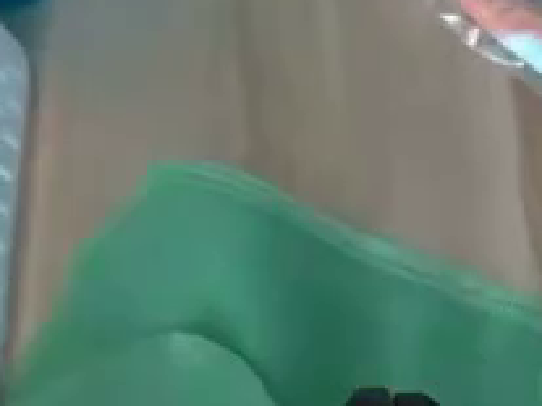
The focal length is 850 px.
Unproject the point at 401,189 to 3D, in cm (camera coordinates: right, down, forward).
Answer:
(3.3, -0.3, 21.1)

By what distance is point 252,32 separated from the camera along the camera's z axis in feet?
0.818

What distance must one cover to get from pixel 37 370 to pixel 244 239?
2.58 inches

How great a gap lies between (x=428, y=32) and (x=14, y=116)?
12.1cm

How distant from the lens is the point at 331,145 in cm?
22.4

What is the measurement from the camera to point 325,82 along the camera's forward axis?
0.763 ft

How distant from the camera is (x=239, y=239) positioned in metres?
0.214

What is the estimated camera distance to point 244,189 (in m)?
0.223

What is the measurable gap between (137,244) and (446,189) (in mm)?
82

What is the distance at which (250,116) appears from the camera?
0.237 metres

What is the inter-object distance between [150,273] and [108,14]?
3.71 inches

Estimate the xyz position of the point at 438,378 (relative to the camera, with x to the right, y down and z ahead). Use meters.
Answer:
(0.038, 0.039, 0.186)

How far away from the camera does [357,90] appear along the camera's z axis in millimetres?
228

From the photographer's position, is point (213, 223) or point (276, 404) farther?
point (213, 223)

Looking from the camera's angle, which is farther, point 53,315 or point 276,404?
point 53,315

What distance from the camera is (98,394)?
209mm

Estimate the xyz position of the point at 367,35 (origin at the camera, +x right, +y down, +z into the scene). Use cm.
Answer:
(2.6, -4.5, 23.4)

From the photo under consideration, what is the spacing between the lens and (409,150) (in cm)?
21.5

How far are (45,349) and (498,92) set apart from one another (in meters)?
0.134
